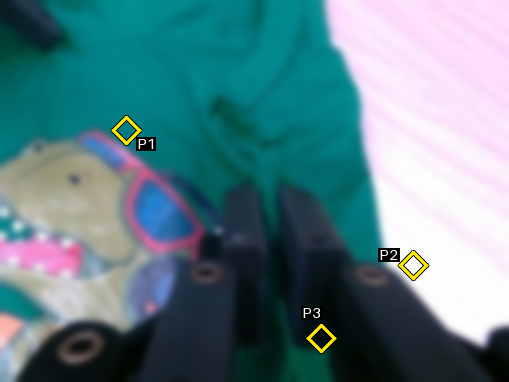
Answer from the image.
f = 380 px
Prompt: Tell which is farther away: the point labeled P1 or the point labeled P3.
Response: point labeled P1

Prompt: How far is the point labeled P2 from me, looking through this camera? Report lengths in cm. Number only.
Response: 17.1

